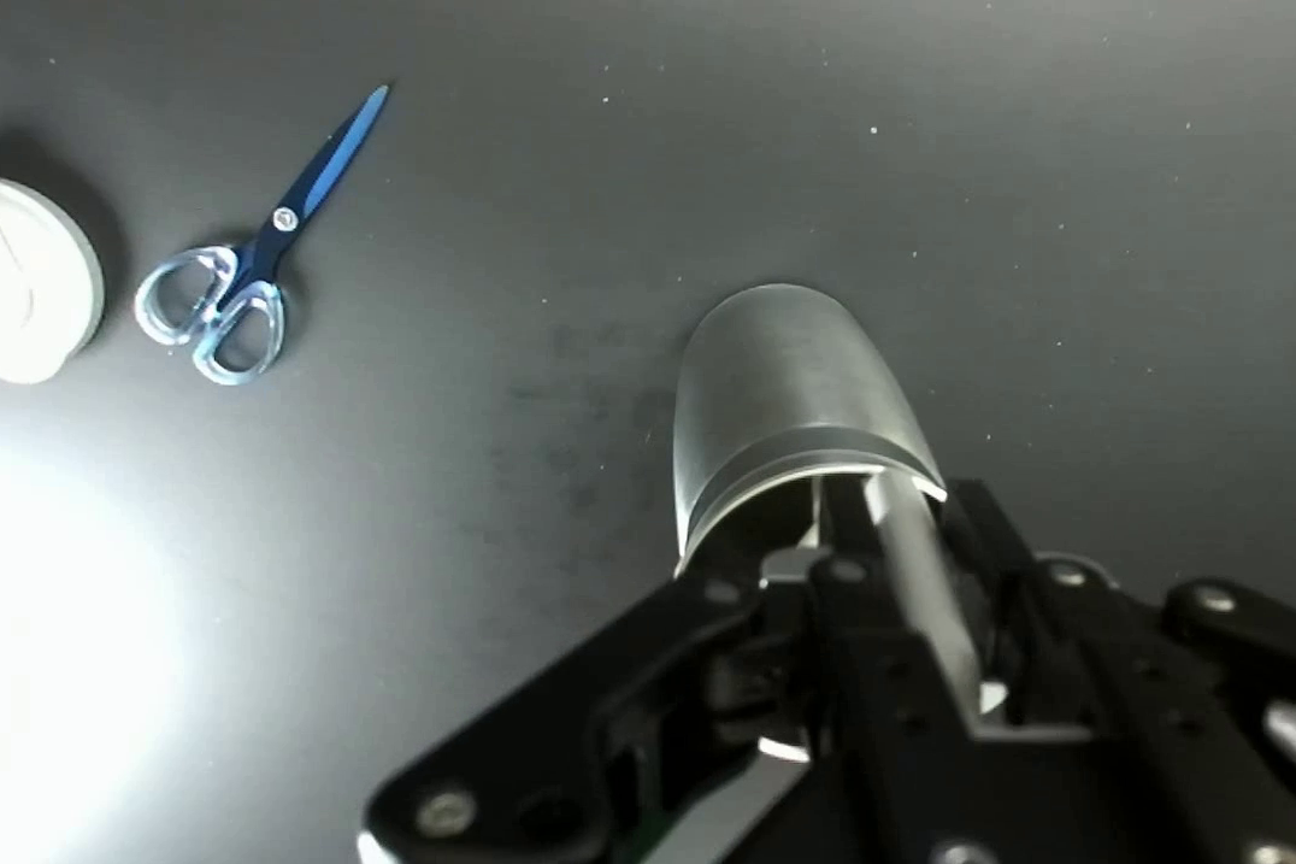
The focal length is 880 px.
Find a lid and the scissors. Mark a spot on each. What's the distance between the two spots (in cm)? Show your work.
Lid: at (39, 299), depth ≈ 40.3 cm
Scissors: at (242, 266), depth ≈ 41.0 cm
Offset across the image ≈ 9.0 cm
Depth offset = 41.0 - 40.3 = 0.7 cm
Total distance = sqrt(offset across the image^2 + depth offset^2) = sqrt(9.0^2 + 0.7^2) = 9.0 cm
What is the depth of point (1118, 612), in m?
0.119
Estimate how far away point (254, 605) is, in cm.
47.0
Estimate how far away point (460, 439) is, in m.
0.444
